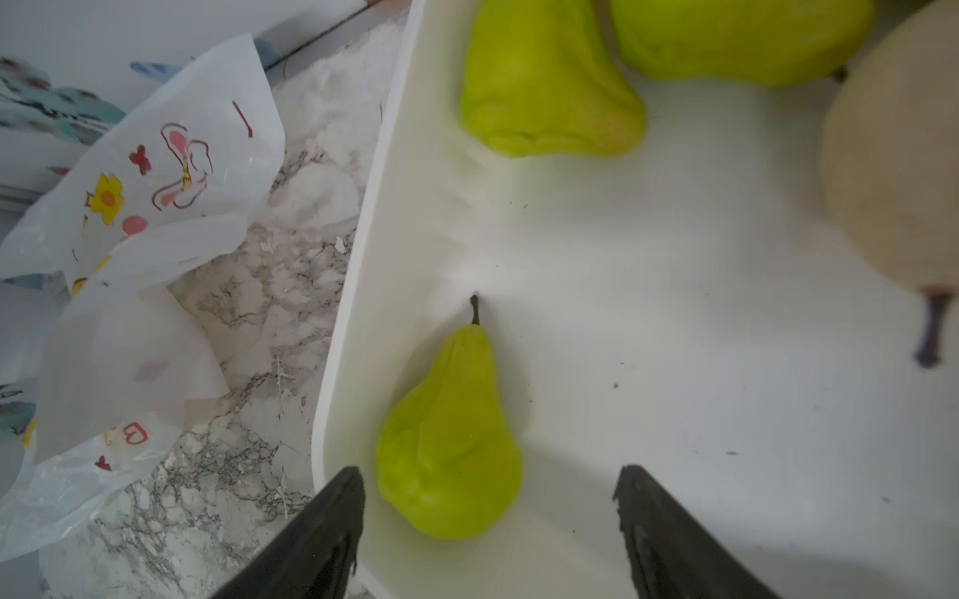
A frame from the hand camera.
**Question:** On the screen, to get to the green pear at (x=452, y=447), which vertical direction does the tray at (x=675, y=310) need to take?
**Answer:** down

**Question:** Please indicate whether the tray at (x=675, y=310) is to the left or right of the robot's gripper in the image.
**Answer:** right

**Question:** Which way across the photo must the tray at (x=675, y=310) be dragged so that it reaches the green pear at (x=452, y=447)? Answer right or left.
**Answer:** left

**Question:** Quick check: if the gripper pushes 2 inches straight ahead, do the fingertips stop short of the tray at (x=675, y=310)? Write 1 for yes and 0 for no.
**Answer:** 1

